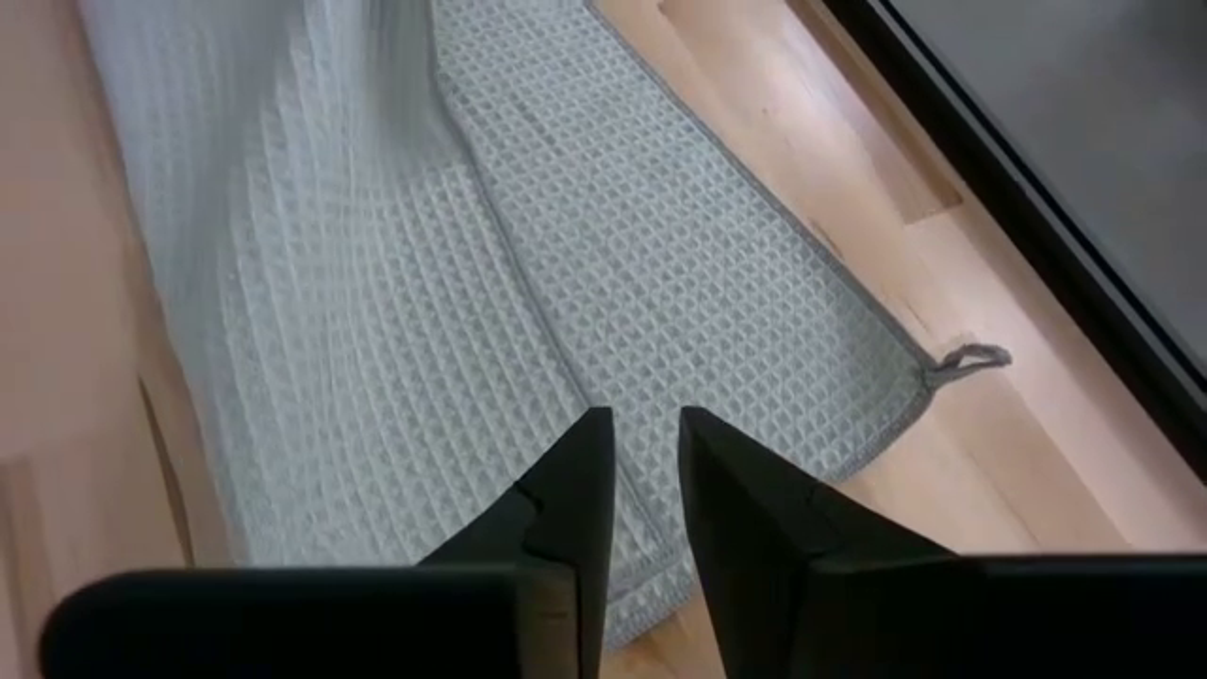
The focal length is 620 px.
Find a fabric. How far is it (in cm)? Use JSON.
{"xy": [472, 248], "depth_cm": 24.3}
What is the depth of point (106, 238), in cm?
22.1
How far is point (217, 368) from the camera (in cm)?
20.9
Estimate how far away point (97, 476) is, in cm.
19.1
